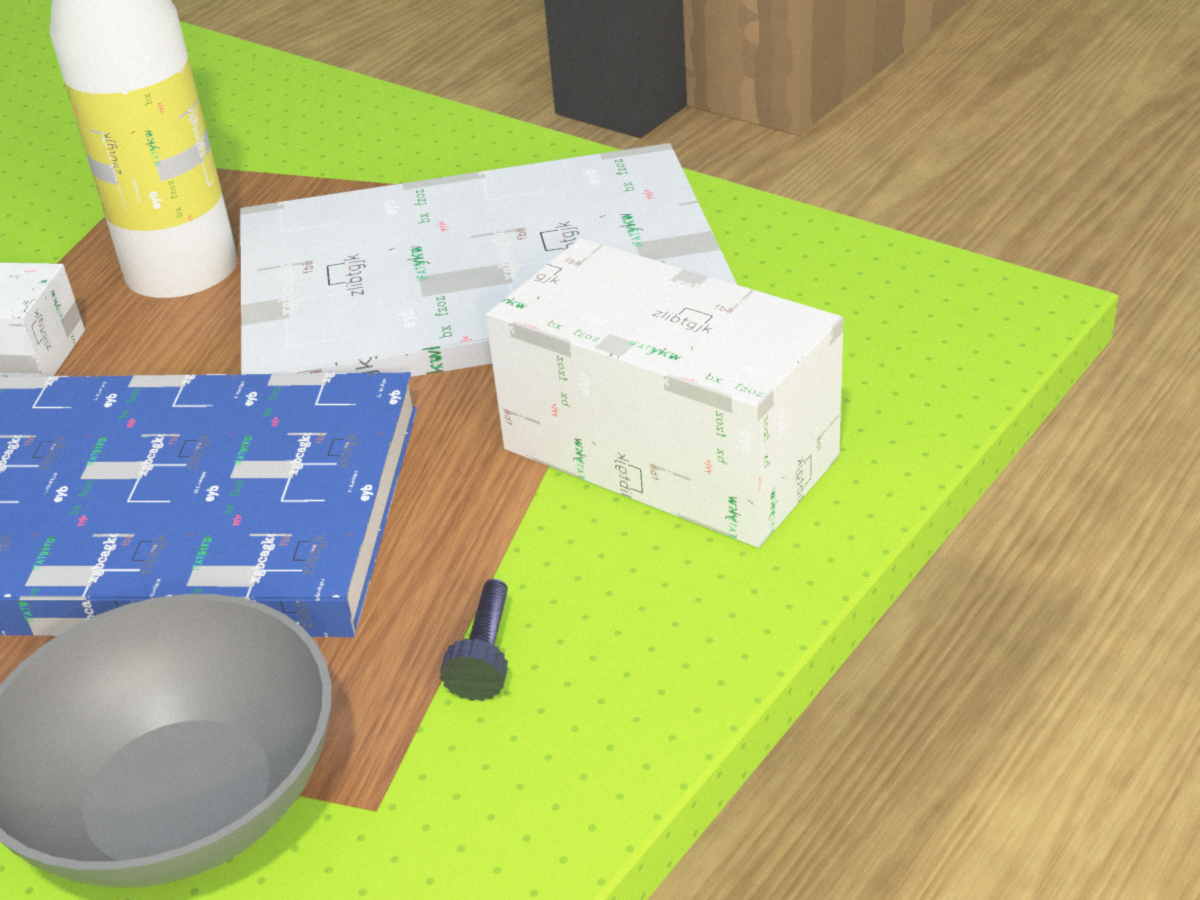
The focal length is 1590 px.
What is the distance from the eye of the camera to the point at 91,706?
1.884ft

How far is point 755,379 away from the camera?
0.606 m

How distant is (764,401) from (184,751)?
0.814ft

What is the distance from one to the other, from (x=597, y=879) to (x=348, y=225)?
43.1cm

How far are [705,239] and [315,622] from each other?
0.996ft

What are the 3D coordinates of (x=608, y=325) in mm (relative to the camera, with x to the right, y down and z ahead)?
(3, -50, 642)

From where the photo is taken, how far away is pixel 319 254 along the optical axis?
0.817m

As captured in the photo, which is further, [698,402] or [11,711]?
[698,402]

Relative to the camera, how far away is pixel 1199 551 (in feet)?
5.503

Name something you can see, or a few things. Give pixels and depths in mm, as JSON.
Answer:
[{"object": "box", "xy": [669, 387], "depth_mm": 616}, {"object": "book", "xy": [446, 258], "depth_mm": 805}]

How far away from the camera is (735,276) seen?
800 millimetres

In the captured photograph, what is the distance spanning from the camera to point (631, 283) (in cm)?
66.5

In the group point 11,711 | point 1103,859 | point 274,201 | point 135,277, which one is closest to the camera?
point 11,711

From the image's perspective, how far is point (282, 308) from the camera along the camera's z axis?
779 mm

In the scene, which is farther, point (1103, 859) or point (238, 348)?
point (1103, 859)

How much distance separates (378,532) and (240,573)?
0.216 ft

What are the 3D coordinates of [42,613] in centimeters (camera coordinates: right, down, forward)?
(-21.8, 6.4, 62.1)

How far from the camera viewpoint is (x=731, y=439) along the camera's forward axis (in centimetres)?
61.2
